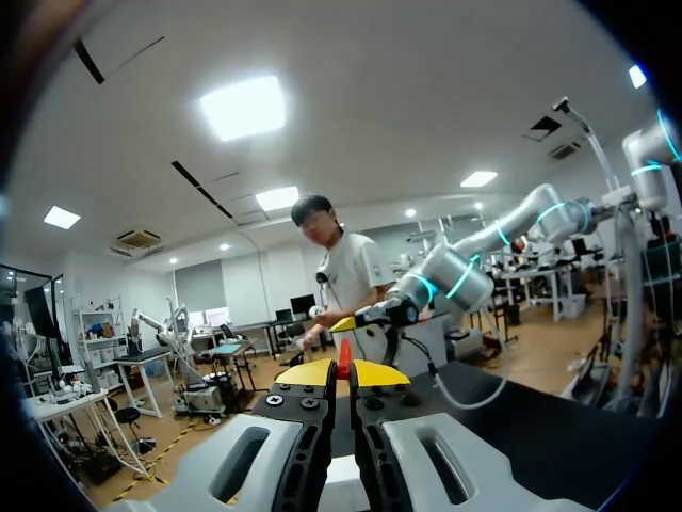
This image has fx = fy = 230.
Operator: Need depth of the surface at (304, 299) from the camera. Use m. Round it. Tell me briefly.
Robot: 4.6 m, roughly.
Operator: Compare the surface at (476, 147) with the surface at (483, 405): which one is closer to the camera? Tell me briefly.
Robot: The surface at (483, 405) is closer to the camera.
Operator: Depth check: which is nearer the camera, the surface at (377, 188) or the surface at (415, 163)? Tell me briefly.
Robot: The surface at (415, 163) sits closer.
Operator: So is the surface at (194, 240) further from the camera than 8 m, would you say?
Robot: No.
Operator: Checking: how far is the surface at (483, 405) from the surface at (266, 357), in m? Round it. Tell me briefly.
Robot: ~4.6 m
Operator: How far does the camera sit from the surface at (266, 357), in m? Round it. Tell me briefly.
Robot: About 4.3 m.
